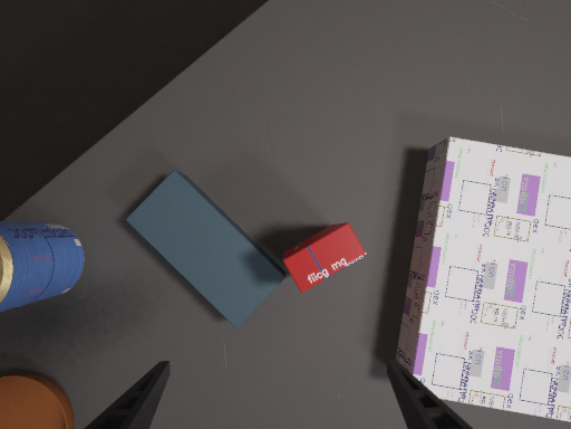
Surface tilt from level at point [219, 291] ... 0°
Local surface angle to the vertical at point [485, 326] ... 90°
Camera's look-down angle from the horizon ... 88°
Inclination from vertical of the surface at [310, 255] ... 90°
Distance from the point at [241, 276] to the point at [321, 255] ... 9.6 cm
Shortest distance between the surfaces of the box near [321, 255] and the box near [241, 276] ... 0.8 cm
